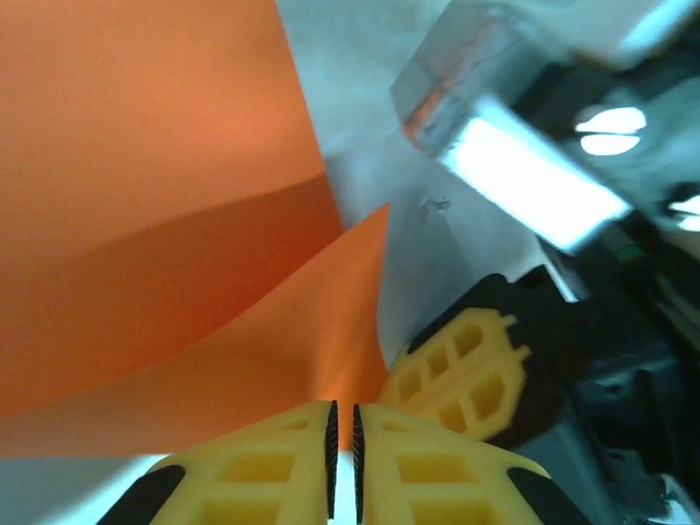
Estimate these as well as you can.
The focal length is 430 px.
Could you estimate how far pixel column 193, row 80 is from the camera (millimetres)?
Around 92 mm
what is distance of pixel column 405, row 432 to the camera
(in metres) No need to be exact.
Around 0.08 m
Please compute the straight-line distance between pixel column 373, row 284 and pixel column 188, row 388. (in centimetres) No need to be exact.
Around 6 cm
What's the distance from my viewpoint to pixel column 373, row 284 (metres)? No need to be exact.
Around 0.13 m
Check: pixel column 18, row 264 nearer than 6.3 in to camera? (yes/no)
Yes
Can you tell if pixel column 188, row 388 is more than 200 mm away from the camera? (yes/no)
No
